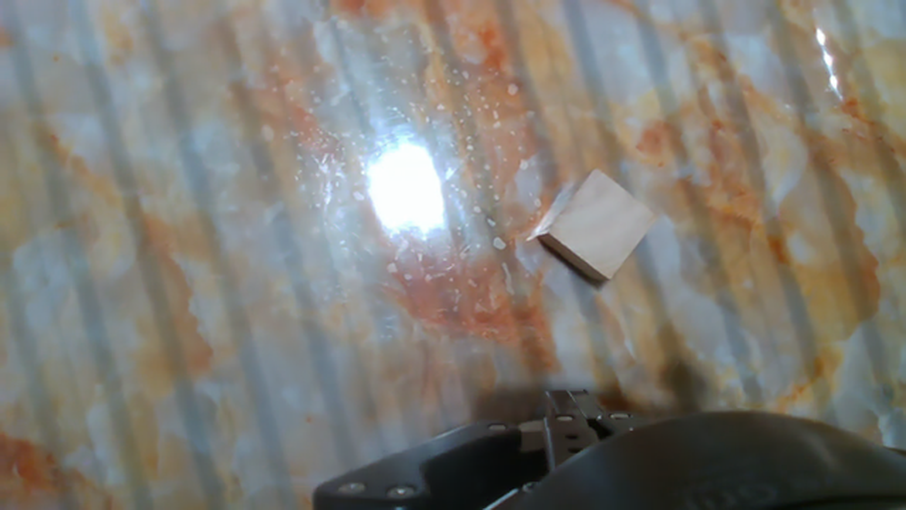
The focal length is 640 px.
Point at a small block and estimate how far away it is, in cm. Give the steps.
Location: (596, 231)
Edge pixels: (567, 203), (630, 253)
Size in pixels = √((630 − 567)² + (253 − 203)²) = 80 px
Real size ≈ 4.9 cm
Distance = focal length × real size / size in pixels = 640 × 4.9 / 80 = 39.2 cm
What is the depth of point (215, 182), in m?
0.425
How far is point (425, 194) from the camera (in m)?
0.430
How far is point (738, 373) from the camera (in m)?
0.435
